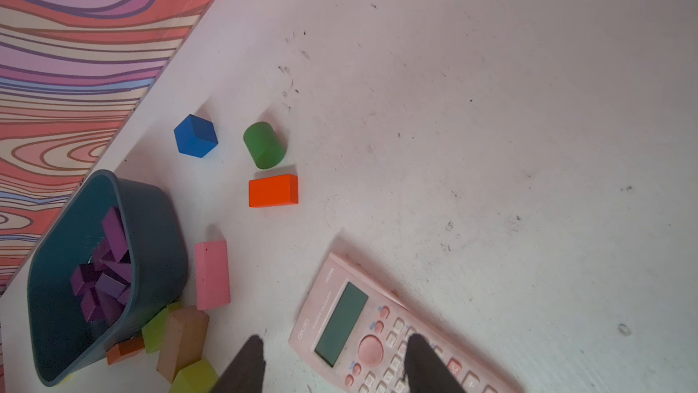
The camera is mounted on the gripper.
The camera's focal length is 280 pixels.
Input: Do I correct left or right to get aligned with the pink bar?
Output: My answer: left.
Input: fingertips to the pink bar, forward component along the tool axis only, in millimetres?
Output: 152 mm.
